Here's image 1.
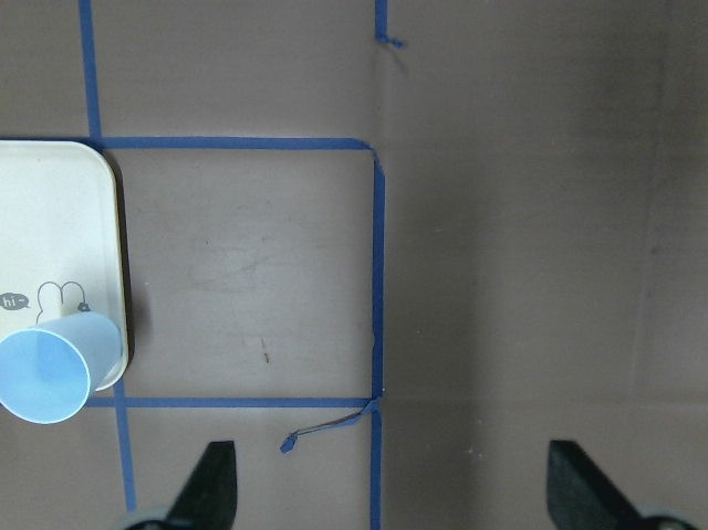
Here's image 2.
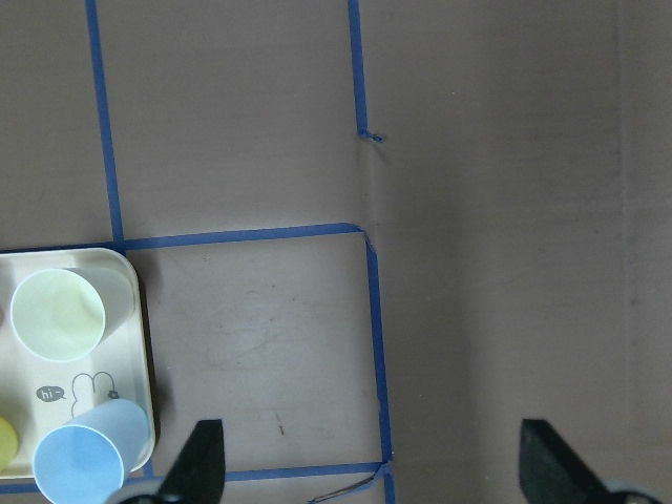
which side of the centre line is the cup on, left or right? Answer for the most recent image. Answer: left
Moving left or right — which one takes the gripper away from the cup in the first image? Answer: right
